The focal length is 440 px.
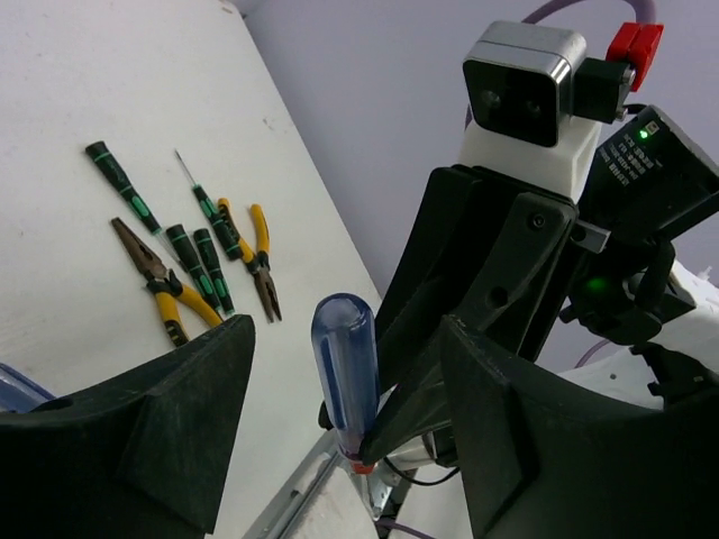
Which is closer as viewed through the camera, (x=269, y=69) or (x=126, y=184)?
(x=126, y=184)

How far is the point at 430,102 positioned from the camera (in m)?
0.772

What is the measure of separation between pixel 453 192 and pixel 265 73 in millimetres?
733

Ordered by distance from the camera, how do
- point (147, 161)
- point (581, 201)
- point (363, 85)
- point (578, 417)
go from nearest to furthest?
1. point (578, 417)
2. point (581, 201)
3. point (147, 161)
4. point (363, 85)

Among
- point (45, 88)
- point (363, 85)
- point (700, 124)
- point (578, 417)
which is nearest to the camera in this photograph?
point (578, 417)

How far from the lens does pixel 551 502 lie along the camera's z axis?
0.215ft

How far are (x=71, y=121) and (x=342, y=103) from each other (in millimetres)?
517

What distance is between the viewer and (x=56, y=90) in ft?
1.316

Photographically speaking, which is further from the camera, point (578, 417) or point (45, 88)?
point (45, 88)

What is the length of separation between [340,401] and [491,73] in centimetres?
13.5

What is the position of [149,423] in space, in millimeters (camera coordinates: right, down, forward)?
(-38, 27, 79)

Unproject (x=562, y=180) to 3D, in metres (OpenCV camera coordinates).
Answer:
(0.081, -0.039, 0.177)

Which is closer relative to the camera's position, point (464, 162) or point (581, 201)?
point (464, 162)

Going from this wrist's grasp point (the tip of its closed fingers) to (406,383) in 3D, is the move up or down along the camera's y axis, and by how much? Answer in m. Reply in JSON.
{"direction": "down", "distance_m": 0.025}

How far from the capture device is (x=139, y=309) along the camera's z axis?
15.18 inches

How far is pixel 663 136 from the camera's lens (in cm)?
20.3

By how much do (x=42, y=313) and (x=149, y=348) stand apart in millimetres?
88

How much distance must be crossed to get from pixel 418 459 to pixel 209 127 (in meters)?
0.514

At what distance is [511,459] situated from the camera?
7.7cm

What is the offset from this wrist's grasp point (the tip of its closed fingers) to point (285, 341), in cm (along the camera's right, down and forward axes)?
(-8.9, 6.6, 39.4)

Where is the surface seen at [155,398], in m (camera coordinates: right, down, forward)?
(-0.038, 0.023, 0.081)

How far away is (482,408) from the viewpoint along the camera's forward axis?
0.097 m

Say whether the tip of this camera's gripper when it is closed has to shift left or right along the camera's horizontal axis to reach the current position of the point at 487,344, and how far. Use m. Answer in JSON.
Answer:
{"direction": "right", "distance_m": 0.038}

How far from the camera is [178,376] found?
9.2cm

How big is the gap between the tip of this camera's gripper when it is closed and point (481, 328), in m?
0.056

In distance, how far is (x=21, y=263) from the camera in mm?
317

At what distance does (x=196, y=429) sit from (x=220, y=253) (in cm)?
42.9
